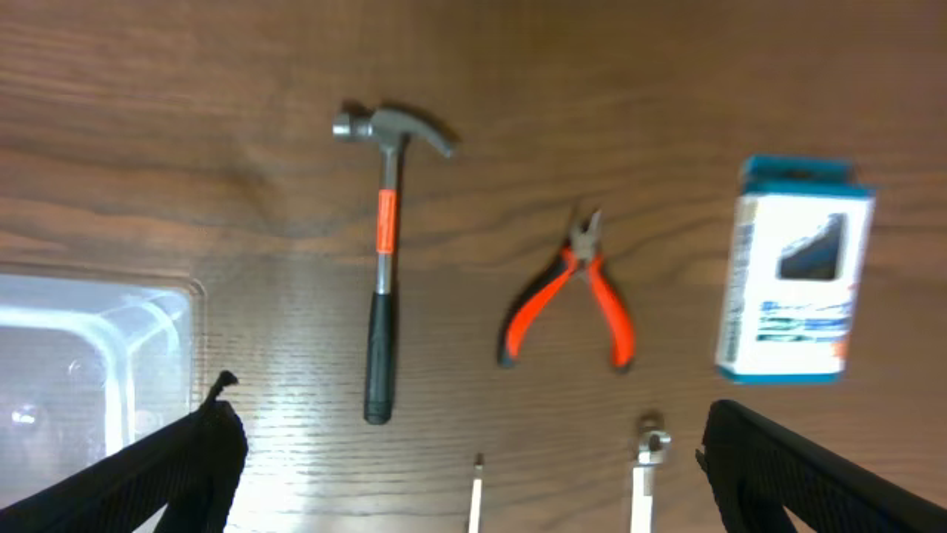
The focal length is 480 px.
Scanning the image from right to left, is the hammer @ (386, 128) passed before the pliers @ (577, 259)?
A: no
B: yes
A
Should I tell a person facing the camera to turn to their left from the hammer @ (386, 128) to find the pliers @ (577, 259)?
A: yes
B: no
A
